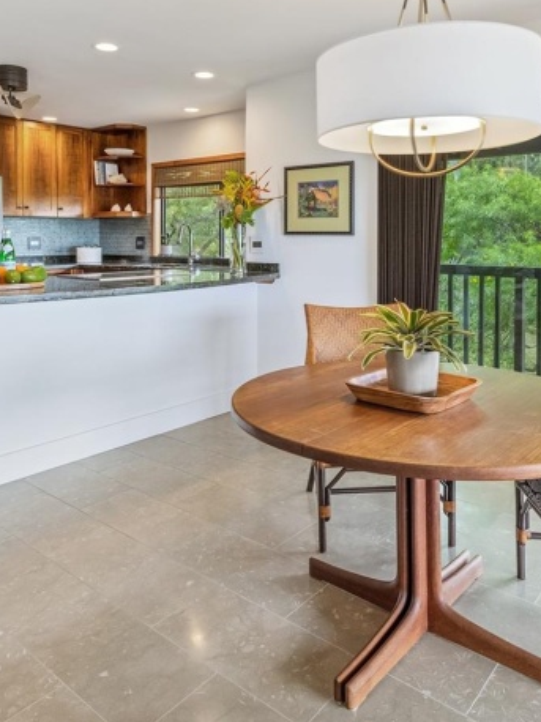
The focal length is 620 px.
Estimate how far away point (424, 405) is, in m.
1.878
